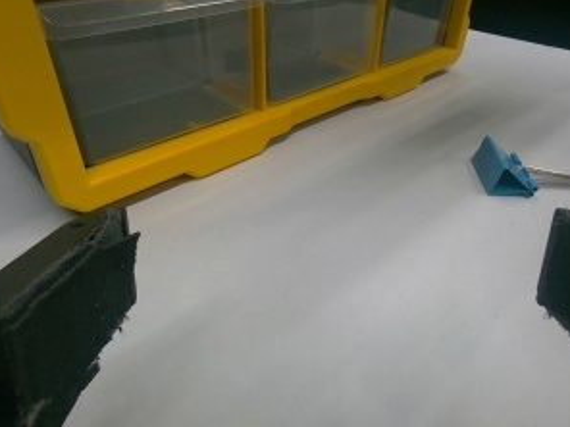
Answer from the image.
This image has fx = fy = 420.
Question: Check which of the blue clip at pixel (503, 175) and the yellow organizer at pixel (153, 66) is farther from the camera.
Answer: the blue clip

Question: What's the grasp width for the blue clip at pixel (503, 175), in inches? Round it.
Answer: 1in

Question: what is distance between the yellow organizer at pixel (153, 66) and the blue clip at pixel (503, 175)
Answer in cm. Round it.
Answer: 21cm

